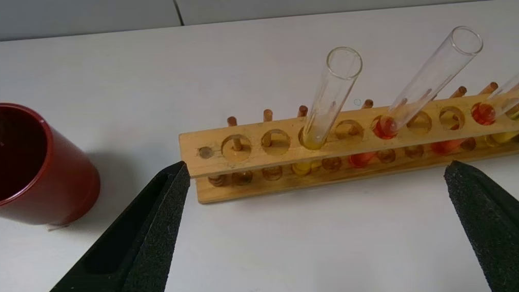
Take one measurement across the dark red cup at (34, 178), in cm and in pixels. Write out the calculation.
Physical size ≈ 9.3 cm
Opposite edges: (34, 111), (34, 224)
Size in pixels = 224 - 111 = 113 px
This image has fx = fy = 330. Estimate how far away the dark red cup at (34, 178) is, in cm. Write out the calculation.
Depth = focal length · physical size / size in pixels = 330 · 9.3 / 113 = 27.2 cm
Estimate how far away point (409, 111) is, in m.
0.238
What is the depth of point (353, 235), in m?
0.330
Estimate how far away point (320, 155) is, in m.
0.260
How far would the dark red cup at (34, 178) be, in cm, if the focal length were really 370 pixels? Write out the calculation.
Depth = focal length · physical size / size in pixels = 370 · 9.3 / 113 = 30.5 cm
